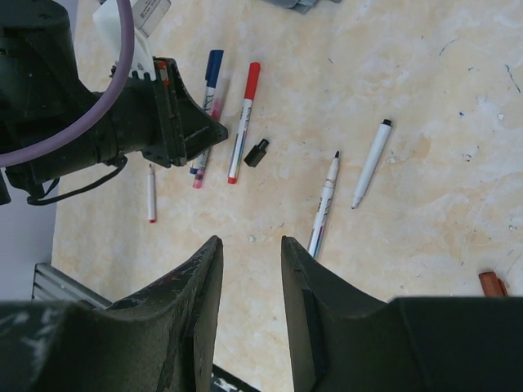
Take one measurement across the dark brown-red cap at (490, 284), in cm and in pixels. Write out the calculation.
Real span: about 1.5 cm
Opposite edges: (482, 287), (503, 281)
Span in pixels = sqrt((503 - 482)^2 + (287 - 281)^2) = 22 px
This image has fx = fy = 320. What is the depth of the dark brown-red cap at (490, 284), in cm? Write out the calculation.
Depth = focal length * real span / span in pixels = 320 * 1.5 / 22 = 21.8 cm
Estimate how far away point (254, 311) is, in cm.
36.1
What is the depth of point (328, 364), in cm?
6.0
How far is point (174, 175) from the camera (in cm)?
44.9
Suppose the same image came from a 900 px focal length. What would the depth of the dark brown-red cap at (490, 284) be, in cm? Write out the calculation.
Depth = focal length * real span / span in pixels = 900 * 1.5 / 22 = 61.4 cm
